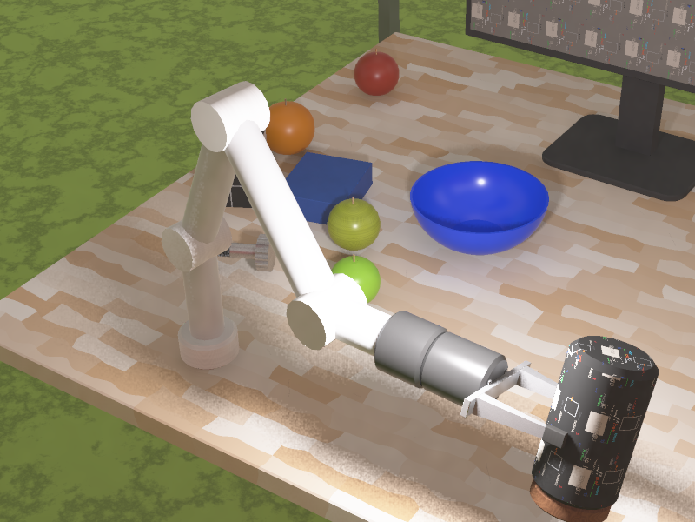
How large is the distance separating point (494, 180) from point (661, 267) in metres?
0.256

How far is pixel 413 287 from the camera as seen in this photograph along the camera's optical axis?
151.8 cm

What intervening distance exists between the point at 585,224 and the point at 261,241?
0.440 metres

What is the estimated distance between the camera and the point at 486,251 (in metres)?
1.530

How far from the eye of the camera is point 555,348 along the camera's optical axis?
1.411 m

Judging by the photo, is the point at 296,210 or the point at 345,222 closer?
the point at 296,210

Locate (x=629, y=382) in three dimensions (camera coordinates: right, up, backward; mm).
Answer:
(225, -97, -962)

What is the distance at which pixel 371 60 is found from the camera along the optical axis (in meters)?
1.914

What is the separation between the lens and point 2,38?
12.806 feet

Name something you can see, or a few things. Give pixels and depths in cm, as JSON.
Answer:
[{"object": "jar", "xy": [594, 428], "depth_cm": 97.7}]

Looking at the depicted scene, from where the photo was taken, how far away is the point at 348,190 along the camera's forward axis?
1644mm

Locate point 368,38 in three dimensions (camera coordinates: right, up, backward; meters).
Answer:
(0.068, 0.705, -3.827)

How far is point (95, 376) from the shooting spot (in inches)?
54.81

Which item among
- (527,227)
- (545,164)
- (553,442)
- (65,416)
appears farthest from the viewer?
(65,416)

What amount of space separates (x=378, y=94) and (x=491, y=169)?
0.354 metres

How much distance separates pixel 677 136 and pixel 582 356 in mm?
912

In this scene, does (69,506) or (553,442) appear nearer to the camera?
(553,442)

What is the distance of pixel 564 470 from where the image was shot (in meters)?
0.997
